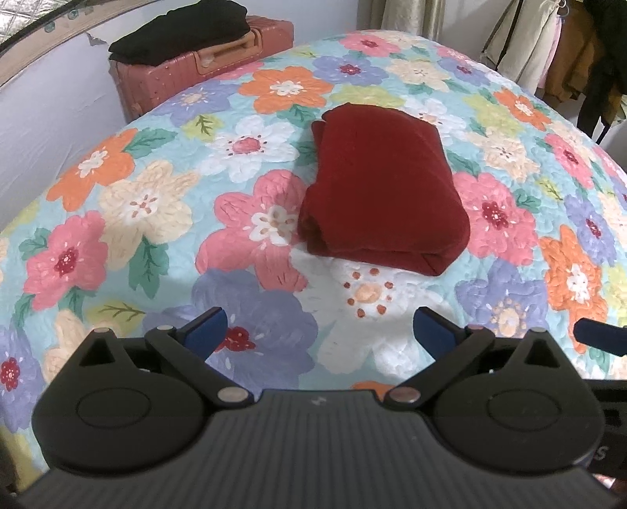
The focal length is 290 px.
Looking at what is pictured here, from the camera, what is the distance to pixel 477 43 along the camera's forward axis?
40.47 inches

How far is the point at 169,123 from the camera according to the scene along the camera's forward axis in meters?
0.403

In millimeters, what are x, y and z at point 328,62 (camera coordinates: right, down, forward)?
(25, -391, 543)

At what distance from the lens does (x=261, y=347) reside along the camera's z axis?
0.246 meters

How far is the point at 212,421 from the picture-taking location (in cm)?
5.0

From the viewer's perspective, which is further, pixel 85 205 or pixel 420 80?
pixel 420 80

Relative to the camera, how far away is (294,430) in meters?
0.049

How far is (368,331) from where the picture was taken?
0.257 meters

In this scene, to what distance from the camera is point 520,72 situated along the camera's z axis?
28.99 inches

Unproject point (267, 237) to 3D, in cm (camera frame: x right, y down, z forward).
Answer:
(-5.0, -0.7, 30.3)

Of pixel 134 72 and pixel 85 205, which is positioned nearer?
pixel 85 205

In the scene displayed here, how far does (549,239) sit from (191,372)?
1.445 ft

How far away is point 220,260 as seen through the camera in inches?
11.41

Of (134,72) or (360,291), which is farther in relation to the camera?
(134,72)

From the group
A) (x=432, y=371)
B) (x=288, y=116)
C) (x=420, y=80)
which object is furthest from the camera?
(x=420, y=80)

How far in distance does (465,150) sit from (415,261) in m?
0.255

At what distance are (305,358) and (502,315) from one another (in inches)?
8.25

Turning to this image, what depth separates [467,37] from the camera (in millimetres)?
1045

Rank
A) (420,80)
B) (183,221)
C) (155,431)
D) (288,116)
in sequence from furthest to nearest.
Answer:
(420,80), (288,116), (183,221), (155,431)

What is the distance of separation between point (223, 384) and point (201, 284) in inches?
9.12

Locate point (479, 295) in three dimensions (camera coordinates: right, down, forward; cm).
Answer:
(17.3, 5.5, 27.4)

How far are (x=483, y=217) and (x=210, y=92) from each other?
1.571ft

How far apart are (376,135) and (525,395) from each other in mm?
305
